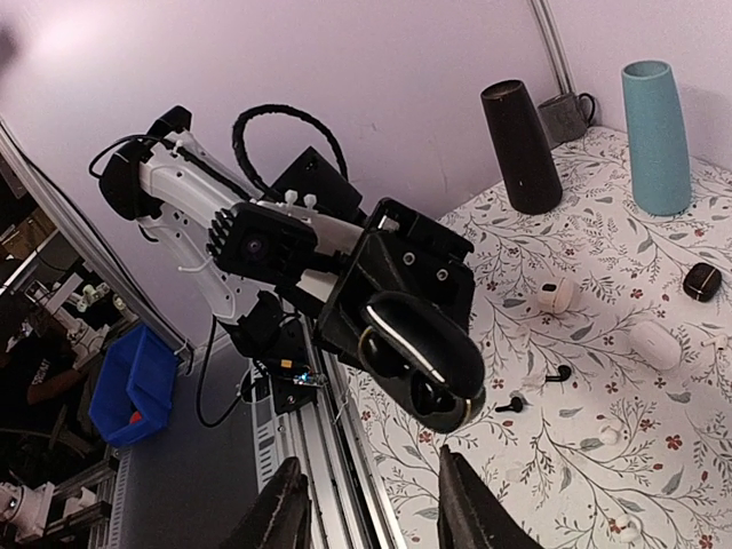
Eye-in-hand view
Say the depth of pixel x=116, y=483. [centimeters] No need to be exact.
Maybe 60 cm.
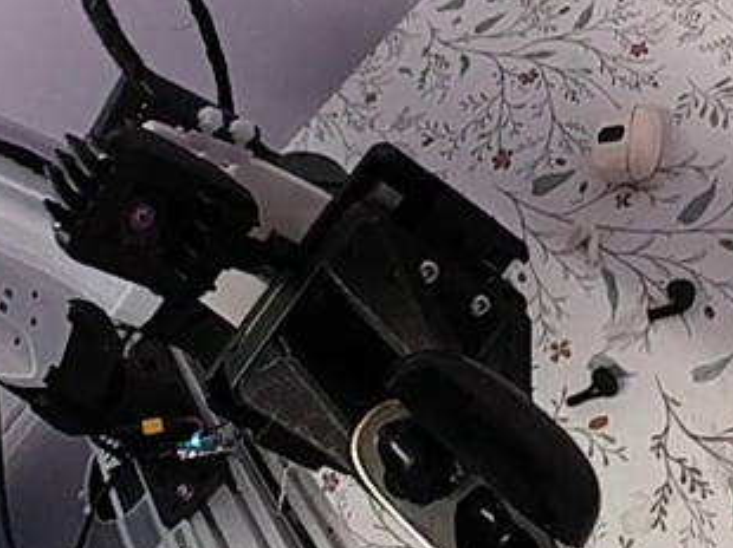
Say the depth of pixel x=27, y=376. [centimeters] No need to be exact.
Maybe 51 cm.
